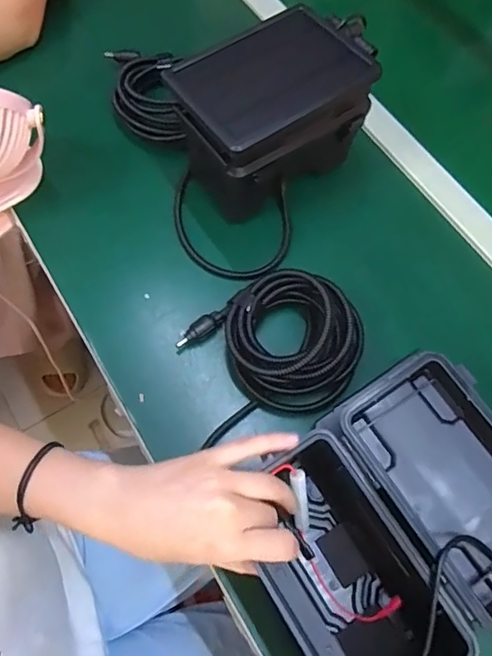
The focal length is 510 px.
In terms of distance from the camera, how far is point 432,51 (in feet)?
2.90

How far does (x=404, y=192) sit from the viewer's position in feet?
1.81

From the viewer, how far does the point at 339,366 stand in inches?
18.08

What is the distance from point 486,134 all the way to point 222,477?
88.5 cm

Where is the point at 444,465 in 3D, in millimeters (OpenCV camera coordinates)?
(155, 107, 414)

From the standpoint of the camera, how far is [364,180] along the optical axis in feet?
1.80

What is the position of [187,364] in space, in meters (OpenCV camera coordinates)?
(-0.056, 0.034, 0.486)

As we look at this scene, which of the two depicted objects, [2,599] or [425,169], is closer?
[2,599]

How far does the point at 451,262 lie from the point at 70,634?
20.39 inches

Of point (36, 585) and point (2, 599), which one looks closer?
point (2, 599)

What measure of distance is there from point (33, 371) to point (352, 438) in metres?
0.91

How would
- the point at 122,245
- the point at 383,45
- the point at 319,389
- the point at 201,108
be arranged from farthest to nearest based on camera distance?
the point at 383,45 → the point at 122,245 → the point at 319,389 → the point at 201,108

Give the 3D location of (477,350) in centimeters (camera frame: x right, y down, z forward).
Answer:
(24.2, 2.3, 54.7)

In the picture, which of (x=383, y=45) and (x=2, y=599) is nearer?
(x=2, y=599)

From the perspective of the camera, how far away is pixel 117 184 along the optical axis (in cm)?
53.8

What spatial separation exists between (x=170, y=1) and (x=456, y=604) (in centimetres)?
74.2

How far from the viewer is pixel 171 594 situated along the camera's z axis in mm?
589

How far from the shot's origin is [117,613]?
562 mm

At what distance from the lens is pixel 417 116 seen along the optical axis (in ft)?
3.17

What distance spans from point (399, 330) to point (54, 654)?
434mm

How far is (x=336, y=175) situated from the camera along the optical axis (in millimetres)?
551

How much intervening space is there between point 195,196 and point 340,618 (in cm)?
41.4

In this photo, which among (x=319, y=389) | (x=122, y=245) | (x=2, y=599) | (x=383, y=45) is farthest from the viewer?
(x=383, y=45)
